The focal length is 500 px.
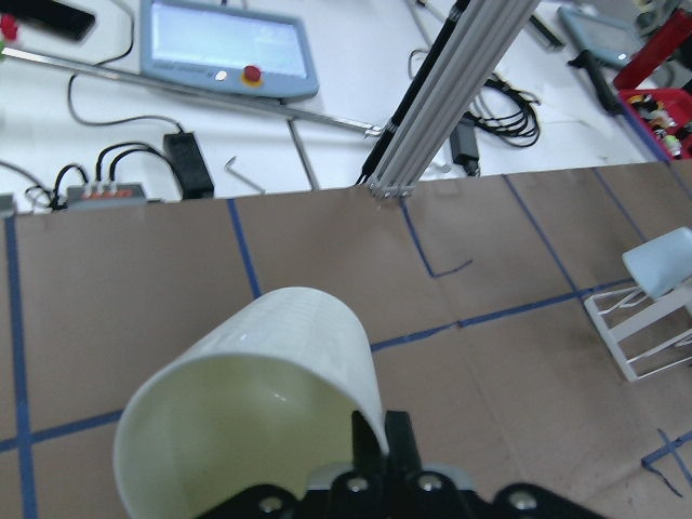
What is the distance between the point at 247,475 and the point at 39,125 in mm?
648

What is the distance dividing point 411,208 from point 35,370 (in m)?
0.479

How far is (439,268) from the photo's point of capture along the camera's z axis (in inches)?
26.22

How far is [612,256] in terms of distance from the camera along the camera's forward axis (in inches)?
31.22

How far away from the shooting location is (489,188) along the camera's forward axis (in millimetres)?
774

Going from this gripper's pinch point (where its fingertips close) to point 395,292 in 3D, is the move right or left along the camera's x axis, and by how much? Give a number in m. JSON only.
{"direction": "right", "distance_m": 0.046}

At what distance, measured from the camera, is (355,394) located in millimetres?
136

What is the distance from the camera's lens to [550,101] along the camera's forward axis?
42.61 inches

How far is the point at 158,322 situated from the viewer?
512 mm

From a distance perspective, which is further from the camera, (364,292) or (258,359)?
(364,292)

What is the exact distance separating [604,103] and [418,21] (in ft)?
1.528

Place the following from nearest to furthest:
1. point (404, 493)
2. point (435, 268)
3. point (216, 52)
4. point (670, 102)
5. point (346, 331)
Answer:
point (404, 493) < point (346, 331) < point (435, 268) < point (216, 52) < point (670, 102)

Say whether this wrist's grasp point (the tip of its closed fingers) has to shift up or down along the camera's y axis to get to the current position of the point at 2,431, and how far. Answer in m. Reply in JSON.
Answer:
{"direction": "down", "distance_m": 0.087}

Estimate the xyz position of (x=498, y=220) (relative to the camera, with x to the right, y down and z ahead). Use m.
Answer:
(0.224, -0.062, 0.748)

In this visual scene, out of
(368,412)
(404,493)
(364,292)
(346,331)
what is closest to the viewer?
(404,493)

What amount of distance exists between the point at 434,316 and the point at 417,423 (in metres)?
0.137

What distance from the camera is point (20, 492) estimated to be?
1.336 feet

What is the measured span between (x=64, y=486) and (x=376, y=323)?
343 millimetres

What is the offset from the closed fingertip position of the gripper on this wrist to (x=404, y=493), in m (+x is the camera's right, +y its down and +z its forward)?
(0.000, -0.005, -0.047)

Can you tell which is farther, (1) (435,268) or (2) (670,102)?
(2) (670,102)

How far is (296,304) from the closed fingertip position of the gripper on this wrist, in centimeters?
5.6

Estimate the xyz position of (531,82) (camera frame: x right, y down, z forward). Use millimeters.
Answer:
(397, -389, 1089)

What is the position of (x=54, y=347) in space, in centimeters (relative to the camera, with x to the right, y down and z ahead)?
(-27.5, 8.1, 46.9)

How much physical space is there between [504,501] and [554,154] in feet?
3.310

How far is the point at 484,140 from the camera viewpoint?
3.109ft

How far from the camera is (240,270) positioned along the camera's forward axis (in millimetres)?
570

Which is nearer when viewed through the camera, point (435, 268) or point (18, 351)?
point (18, 351)
